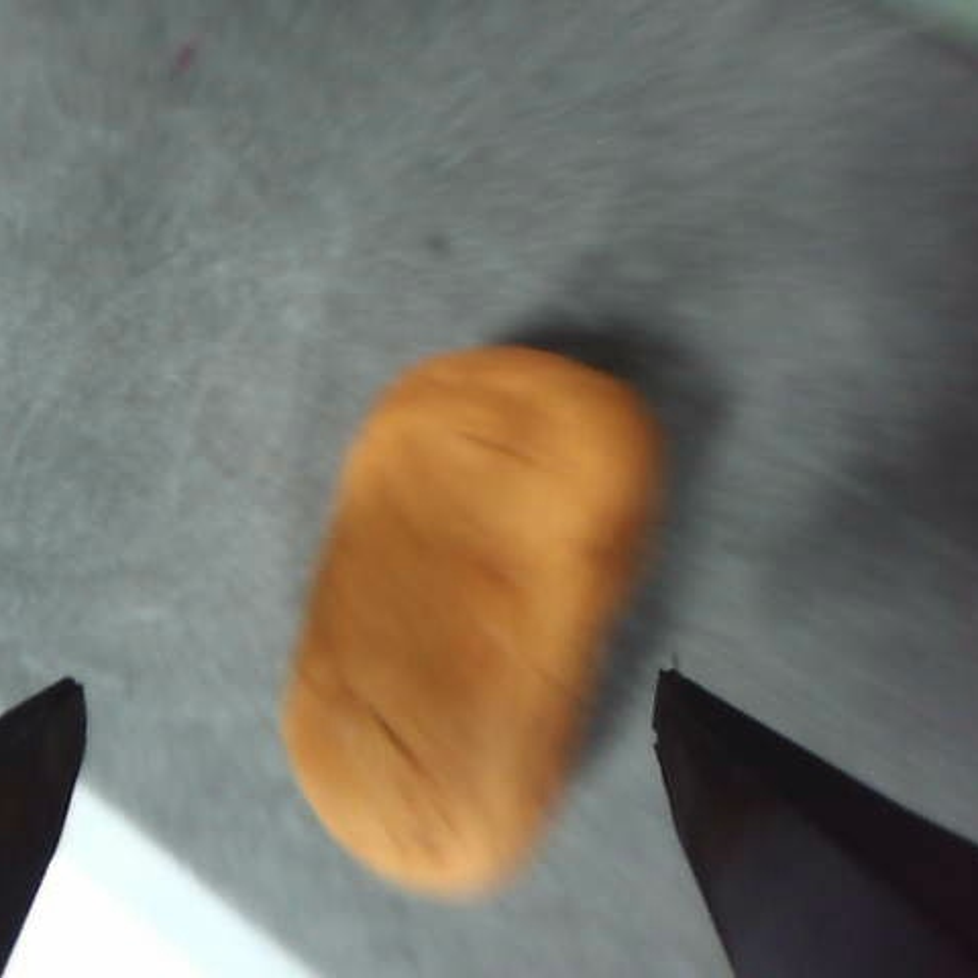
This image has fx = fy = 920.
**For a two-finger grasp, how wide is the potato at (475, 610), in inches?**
Probably around 1.8 in.

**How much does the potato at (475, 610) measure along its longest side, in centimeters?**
Somewhere around 8.1 cm.

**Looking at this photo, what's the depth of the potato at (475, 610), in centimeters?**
Roughly 13.0 cm from the viewpoint.

